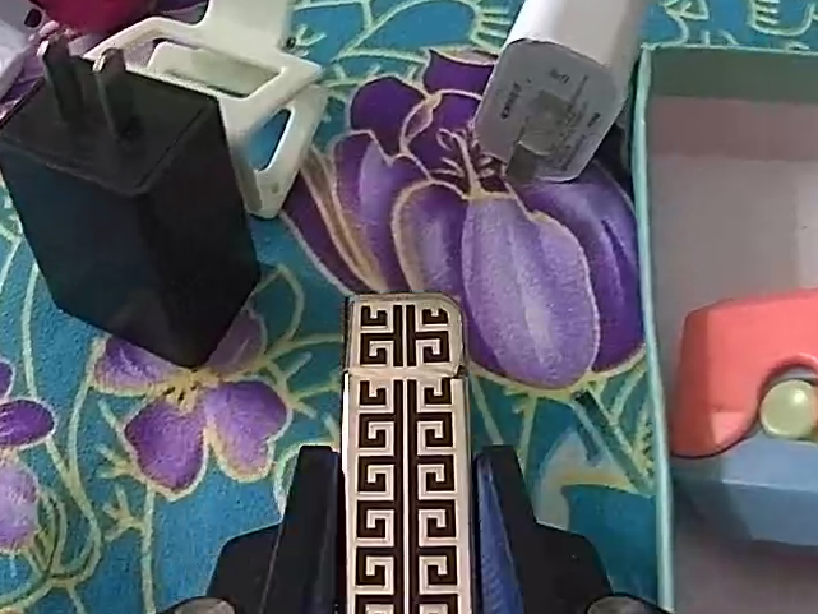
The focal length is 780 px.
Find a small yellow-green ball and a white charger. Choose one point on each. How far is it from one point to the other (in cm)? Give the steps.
Small yellow-green ball: pixel (782, 412), depth ≈ 11.0 cm
White charger: pixel (562, 68), depth ≈ 15.1 cm
Difference in the image plane ≈ 6.8 cm
Depth difference = 15.1 − 11.0 = 4.1 cm
Total distance = √(difference in the image plane² + depth difference²) = √(6.8² + 4.1²) = 7.9 cm
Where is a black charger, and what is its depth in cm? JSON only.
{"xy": [134, 209], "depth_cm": 12.2}
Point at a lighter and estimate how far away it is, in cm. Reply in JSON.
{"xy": [402, 540], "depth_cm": 10.8}
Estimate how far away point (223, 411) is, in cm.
14.9
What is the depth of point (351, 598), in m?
0.102
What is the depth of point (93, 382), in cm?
15.3
